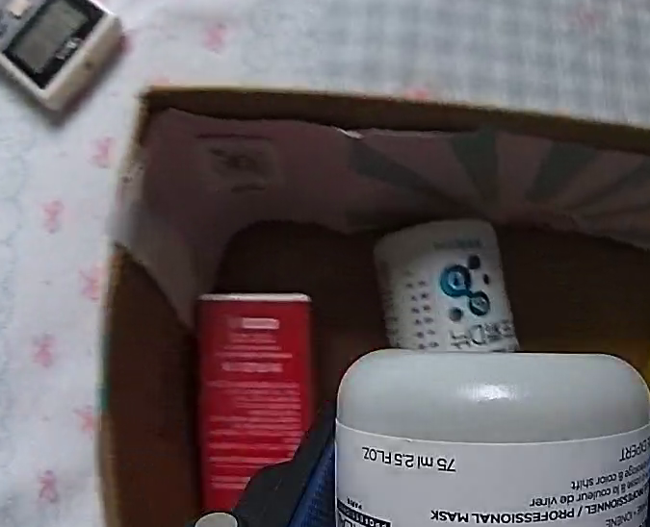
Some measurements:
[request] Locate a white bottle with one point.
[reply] (x=444, y=287)
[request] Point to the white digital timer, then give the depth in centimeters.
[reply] (x=30, y=17), 29.2 centimetres
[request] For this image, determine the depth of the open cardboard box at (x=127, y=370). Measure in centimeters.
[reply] 16.6 centimetres
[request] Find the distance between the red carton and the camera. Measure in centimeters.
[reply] 21.2 centimetres
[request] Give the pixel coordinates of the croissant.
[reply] croissant not visible
